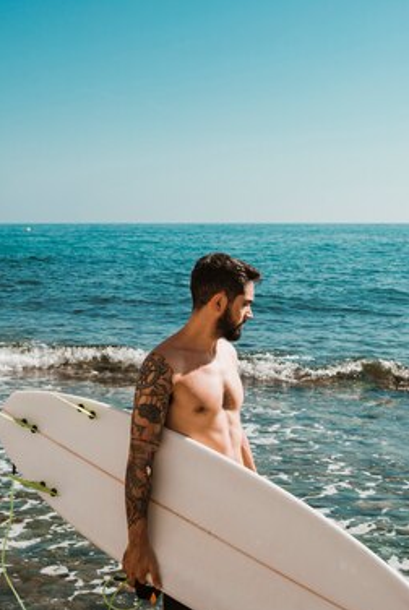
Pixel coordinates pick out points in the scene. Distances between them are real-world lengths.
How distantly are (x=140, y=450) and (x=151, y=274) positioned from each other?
34528 millimetres

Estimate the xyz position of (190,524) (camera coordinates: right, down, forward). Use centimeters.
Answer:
(-7, 109, 346)

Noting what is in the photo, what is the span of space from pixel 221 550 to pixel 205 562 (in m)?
0.10

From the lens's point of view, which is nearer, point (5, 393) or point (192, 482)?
point (192, 482)

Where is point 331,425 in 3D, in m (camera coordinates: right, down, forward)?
(1.83, 1.75, 10.17)

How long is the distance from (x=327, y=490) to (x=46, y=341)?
1043 cm

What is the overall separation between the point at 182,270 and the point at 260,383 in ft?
92.0

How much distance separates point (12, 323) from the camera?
19.3 m

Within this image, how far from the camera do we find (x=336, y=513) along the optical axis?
697cm

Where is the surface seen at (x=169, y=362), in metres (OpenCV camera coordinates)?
(-0.16, 0.26, 3.09)

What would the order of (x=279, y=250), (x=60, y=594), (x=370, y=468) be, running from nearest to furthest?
(x=60, y=594)
(x=370, y=468)
(x=279, y=250)

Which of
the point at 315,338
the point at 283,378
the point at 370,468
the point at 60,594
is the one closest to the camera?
the point at 60,594

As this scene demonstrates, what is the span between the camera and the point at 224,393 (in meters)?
3.42

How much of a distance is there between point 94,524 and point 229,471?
1.04 metres

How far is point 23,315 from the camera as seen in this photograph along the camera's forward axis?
2106 cm

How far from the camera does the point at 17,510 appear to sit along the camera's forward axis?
6.77 m

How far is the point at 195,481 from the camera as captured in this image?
11.2 ft

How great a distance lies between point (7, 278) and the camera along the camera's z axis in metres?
33.2

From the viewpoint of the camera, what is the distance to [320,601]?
341 centimetres

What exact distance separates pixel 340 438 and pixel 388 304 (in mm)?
17363

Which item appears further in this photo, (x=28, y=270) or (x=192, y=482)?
(x=28, y=270)

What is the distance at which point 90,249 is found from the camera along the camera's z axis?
65.2 m
